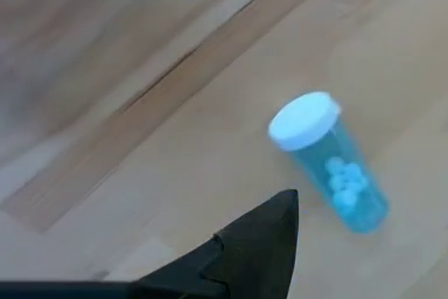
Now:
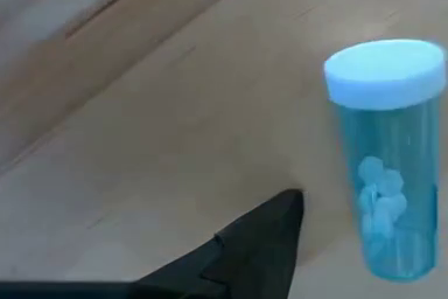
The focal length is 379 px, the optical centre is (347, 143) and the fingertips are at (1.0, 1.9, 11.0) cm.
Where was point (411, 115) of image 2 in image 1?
[327, 136]
